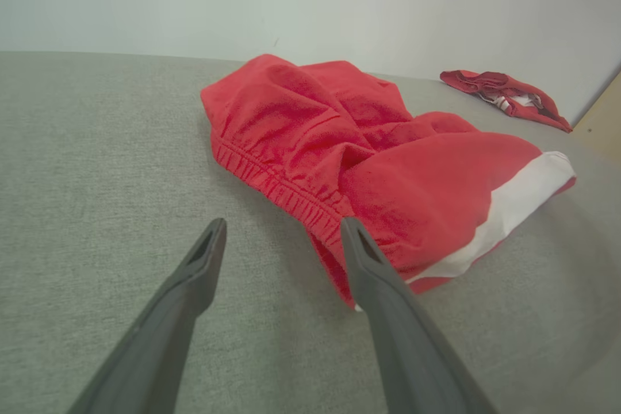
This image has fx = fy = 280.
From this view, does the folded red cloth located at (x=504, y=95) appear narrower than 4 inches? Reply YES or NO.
YES
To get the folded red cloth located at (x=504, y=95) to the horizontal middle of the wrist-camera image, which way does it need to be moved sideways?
left
